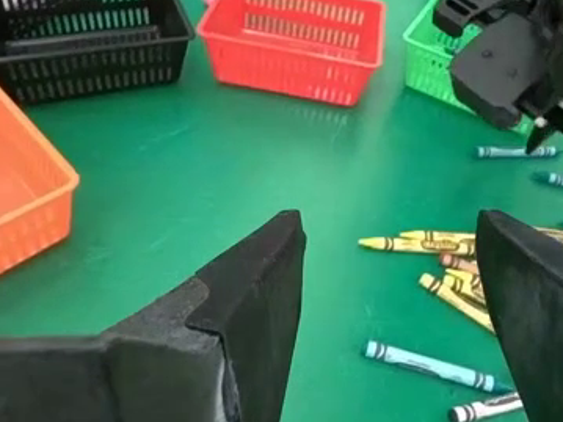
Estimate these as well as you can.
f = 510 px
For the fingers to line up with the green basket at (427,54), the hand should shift 6.5 centimeters right.
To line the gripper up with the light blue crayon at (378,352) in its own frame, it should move 1.1 centimeters right and 15.9 centimeters down.
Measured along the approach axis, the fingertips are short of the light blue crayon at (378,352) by 14.3 centimeters.
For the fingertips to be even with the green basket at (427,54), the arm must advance 36.6 centimeters.
